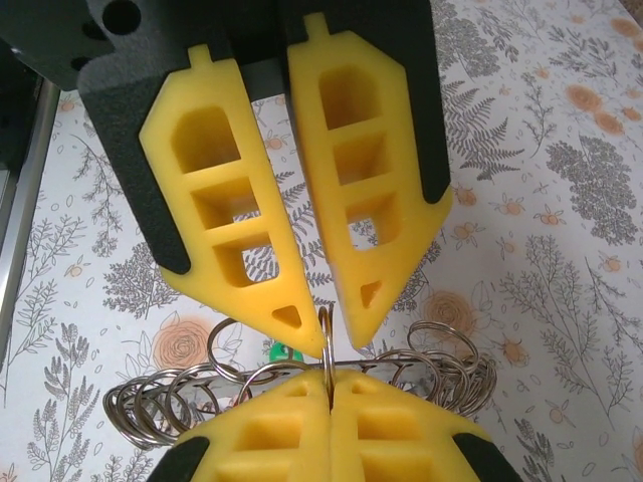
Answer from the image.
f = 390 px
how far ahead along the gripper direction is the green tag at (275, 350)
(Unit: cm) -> 14.2cm
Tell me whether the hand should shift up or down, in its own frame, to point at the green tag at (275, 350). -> down
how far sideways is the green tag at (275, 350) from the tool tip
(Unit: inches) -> 1.3in to the left
